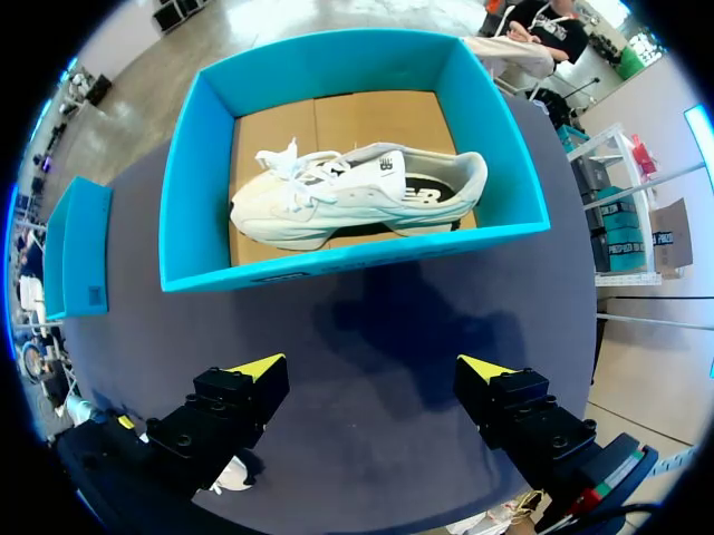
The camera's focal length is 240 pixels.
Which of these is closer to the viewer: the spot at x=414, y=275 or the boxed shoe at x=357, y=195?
The boxed shoe at x=357, y=195
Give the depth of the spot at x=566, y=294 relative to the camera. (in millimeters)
~324mm
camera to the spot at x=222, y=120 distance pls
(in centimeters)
~25.3cm
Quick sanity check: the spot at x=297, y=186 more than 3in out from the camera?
Yes
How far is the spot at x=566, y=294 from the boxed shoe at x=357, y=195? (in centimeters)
~40.5cm
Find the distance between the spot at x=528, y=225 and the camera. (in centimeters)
~17.6cm
